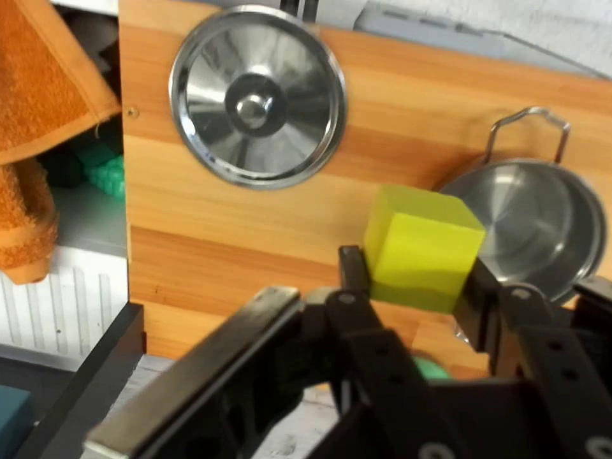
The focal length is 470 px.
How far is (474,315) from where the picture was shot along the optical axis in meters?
0.14

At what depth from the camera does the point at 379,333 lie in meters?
0.10

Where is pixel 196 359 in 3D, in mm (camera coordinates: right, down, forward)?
(-23, 27, 100)

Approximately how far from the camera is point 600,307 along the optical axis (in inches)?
4.58

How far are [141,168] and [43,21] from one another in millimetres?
96

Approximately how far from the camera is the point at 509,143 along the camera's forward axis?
25.6 cm

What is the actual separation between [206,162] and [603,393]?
24.3 centimetres

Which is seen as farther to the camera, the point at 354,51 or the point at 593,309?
the point at 354,51

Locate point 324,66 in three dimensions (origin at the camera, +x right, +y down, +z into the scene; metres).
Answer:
(0.010, -0.087, 0.250)

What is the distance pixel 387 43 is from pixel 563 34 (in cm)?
72.3

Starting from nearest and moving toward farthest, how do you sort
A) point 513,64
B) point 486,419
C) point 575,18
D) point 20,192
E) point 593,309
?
point 486,419 → point 593,309 → point 513,64 → point 20,192 → point 575,18

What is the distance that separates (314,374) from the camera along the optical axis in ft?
0.39

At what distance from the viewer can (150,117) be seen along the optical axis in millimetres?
281

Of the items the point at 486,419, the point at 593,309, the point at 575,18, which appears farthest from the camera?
the point at 575,18

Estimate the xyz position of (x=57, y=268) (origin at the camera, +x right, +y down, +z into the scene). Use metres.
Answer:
(-0.177, 0.028, 0.346)

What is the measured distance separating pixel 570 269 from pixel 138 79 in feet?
0.89

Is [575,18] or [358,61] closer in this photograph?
[358,61]

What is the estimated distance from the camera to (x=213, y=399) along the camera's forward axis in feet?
0.29

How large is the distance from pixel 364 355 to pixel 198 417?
3.3cm

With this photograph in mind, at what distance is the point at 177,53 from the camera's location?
258 millimetres

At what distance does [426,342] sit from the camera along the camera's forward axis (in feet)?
1.07

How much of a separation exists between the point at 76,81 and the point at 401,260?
0.24m

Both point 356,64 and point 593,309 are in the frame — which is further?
point 356,64
